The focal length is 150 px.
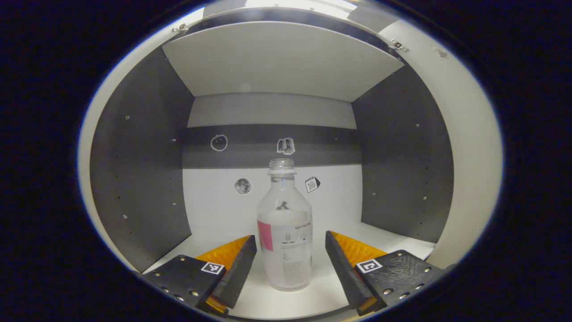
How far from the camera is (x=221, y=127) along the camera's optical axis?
34.8 centimetres

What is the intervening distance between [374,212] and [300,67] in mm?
499

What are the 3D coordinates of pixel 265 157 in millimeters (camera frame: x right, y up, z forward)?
(-53, 16, 366)

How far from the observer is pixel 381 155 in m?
0.338

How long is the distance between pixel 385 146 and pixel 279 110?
1.063ft

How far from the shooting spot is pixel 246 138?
0.360m

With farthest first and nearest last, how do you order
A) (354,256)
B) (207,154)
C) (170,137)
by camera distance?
(207,154) > (170,137) > (354,256)

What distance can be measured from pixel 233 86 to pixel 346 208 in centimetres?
53.6

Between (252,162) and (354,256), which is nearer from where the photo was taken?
(354,256)

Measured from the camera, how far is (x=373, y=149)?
370mm

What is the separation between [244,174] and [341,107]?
0.395 meters

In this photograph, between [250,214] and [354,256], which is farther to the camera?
[250,214]

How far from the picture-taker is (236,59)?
0.733ft

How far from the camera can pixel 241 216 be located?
33.8cm

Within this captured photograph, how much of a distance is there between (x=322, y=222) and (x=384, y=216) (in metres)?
0.189

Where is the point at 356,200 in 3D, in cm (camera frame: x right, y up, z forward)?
(22.9, -14.0, 41.3)

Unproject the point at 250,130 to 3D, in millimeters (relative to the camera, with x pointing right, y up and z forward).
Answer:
(-96, 98, 363)

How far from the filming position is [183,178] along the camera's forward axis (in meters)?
0.313

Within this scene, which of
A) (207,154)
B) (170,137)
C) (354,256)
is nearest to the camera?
(354,256)

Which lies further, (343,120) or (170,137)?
(343,120)

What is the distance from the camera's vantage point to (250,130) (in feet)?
1.192

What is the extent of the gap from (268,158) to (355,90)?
0.361 meters

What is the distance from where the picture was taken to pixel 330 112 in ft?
1.380
